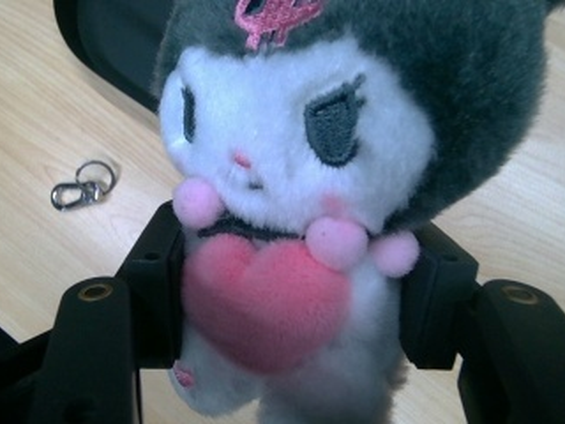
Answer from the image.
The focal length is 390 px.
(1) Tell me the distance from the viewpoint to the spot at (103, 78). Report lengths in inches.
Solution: Depth: 11.8 in.
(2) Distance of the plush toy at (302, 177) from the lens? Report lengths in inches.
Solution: Looks like 2.7 in.
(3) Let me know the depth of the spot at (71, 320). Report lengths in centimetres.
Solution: I'd say 5.9 cm.
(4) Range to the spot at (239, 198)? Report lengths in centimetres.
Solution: The camera is 7.6 cm from the spot at (239, 198).
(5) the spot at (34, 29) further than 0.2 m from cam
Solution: yes
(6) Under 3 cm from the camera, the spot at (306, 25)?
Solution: no
